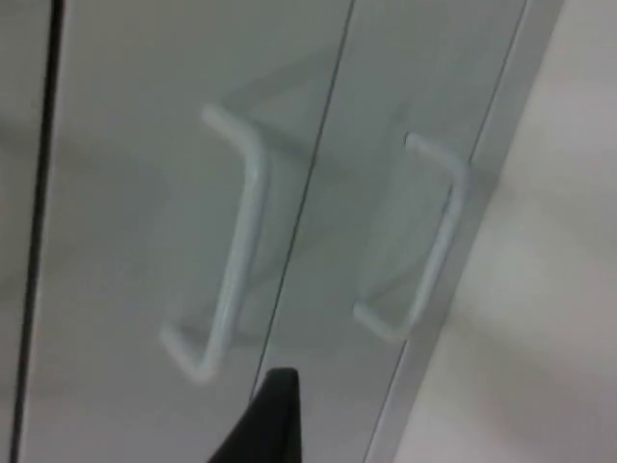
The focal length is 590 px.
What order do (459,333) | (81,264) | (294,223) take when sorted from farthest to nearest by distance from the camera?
(459,333) > (294,223) > (81,264)

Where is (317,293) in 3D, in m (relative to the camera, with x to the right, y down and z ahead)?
(0.002, 0.018, 0.211)

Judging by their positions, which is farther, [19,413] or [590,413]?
[590,413]

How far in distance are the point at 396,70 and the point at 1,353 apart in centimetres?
13.9

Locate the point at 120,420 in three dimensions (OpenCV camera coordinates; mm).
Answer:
(-58, 54, 180)

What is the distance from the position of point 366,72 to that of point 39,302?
0.370 feet

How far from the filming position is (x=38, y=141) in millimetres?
132

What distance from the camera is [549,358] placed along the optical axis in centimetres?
22.1

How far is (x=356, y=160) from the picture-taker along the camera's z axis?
19.5cm

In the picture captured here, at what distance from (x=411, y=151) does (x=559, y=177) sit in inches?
2.22

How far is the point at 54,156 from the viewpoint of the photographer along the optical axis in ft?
0.45

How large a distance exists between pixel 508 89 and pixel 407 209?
6.1 cm

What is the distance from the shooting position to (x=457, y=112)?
0.708ft

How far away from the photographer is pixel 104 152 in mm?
142

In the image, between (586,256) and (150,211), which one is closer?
(150,211)

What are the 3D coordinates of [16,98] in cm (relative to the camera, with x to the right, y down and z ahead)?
(-6.2, -3.0, 12.6)

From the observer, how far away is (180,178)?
0.16 m

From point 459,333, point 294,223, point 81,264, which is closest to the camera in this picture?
point 81,264

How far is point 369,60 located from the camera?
18.0cm

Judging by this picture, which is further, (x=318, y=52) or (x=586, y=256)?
(x=586, y=256)

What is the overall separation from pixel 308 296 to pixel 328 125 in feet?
0.20

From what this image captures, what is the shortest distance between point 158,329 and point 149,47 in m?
0.08

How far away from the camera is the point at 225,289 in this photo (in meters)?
0.17
